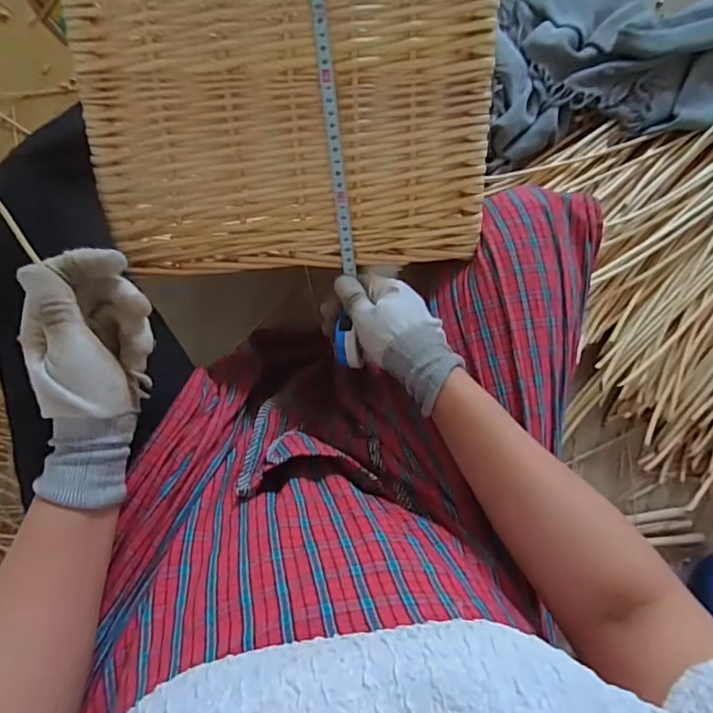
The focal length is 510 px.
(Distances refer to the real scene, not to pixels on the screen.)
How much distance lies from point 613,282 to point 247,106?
0.67m

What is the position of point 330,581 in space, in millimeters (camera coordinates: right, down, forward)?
(-18, 144, 336)

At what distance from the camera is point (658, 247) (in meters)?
0.85

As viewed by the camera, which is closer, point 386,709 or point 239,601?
point 386,709

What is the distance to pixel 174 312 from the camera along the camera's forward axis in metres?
0.74

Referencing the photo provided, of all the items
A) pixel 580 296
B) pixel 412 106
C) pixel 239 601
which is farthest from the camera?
pixel 580 296

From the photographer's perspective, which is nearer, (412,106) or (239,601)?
(239,601)

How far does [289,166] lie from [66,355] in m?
0.25

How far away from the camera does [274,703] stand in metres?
0.21

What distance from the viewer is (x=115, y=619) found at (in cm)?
36.5

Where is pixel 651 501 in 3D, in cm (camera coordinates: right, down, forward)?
(49.3, 24.1, 90.3)

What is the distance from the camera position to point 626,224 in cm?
83.1

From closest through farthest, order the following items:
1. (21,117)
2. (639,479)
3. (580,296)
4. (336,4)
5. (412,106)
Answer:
1. (336,4)
2. (412,106)
3. (580,296)
4. (21,117)
5. (639,479)

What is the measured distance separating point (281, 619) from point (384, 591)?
0.07m

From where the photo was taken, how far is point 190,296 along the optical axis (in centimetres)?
75.1

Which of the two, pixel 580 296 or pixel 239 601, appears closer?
pixel 239 601

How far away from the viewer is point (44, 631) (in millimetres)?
314

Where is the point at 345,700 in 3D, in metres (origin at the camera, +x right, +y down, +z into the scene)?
(-0.005, 0.139, 0.215)

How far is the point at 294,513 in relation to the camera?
389 millimetres

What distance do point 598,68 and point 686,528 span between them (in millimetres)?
766

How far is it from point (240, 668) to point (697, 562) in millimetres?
912

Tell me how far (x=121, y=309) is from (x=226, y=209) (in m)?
0.15

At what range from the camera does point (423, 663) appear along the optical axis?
0.749ft
